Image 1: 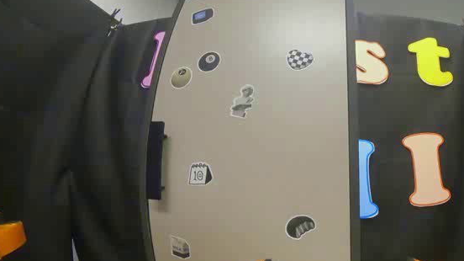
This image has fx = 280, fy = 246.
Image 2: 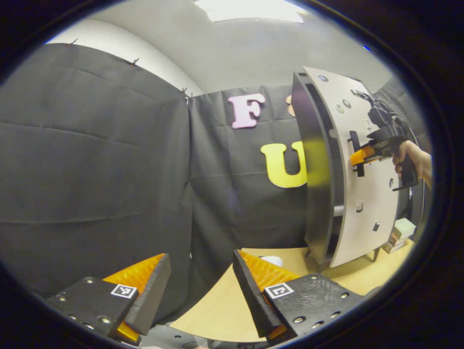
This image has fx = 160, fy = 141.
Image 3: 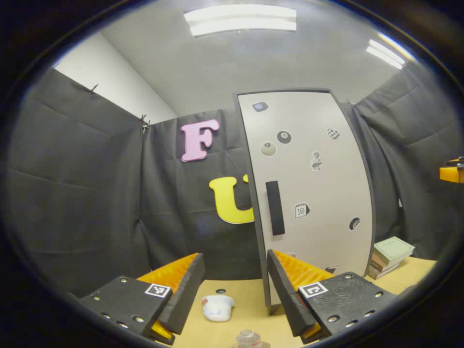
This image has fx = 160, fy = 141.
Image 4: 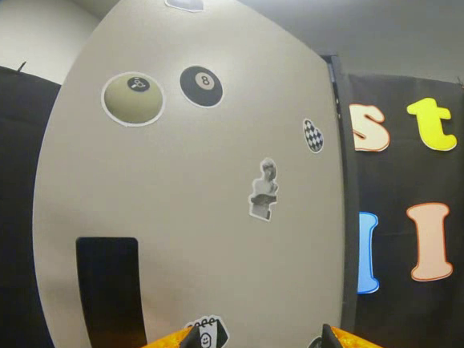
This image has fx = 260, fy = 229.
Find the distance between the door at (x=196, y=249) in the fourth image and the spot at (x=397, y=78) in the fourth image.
About 1174 mm.
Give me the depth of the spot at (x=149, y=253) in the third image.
About 840 mm.
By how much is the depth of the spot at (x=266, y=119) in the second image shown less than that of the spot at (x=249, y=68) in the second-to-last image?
910 mm.
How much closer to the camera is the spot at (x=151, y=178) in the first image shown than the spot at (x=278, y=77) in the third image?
1748 mm.
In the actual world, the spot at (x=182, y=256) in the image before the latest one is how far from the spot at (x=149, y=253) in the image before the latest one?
About 256 mm.
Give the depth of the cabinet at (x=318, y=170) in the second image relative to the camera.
About 599 mm.
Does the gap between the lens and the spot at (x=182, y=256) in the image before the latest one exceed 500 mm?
Yep.
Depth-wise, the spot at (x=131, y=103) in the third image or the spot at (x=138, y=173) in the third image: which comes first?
The spot at (x=138, y=173) in the third image.
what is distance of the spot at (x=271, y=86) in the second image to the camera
About 1173 mm.
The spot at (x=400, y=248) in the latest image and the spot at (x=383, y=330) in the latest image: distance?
About 325 mm.
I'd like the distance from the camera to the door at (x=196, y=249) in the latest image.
About 166 mm.
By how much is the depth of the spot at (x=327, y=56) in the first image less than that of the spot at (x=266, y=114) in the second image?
706 mm.
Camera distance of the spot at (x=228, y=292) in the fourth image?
About 172 mm.
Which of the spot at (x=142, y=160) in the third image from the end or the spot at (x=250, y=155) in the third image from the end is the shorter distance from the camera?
The spot at (x=142, y=160) in the third image from the end.
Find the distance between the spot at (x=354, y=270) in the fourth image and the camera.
About 298 mm.
